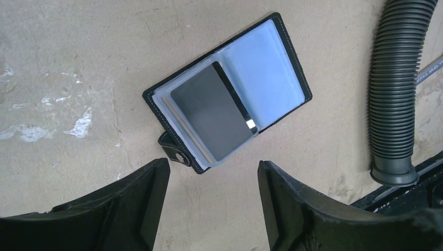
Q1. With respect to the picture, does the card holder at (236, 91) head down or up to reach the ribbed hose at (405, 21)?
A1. up

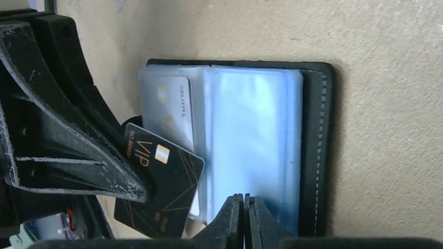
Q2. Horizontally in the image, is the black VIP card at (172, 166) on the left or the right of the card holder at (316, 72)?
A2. left

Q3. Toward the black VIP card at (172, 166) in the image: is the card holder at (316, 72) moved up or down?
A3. down

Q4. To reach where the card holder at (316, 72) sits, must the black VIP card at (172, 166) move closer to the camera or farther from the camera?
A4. closer

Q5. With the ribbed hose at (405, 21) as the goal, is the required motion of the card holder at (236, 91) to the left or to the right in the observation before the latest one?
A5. right

